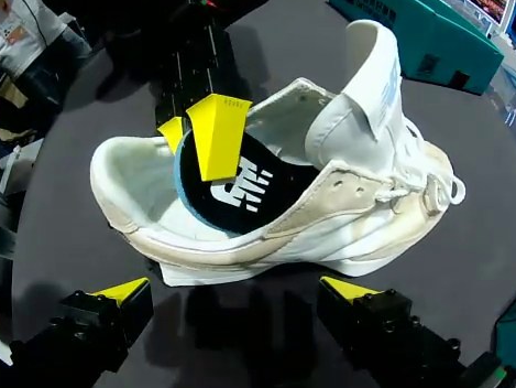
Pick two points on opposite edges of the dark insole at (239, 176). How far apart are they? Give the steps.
Physical span ≈ 5.2 cm
Opposite edges: (214, 228), (257, 141)
Apparent span = √((257 − 214)² + (228 − 141)²) = 97 px
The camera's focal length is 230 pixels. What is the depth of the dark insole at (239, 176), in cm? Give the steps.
Distance = focal length × physical span / apparent span = 230 × 5.2 / 97 = 12.3 cm
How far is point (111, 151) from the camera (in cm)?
9.9
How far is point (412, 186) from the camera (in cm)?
10.4
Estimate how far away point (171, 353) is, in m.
0.156
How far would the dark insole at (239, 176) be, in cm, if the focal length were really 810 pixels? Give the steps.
Distance = focal length × physical span / apparent span = 810 × 5.2 / 97 = 43.4 cm
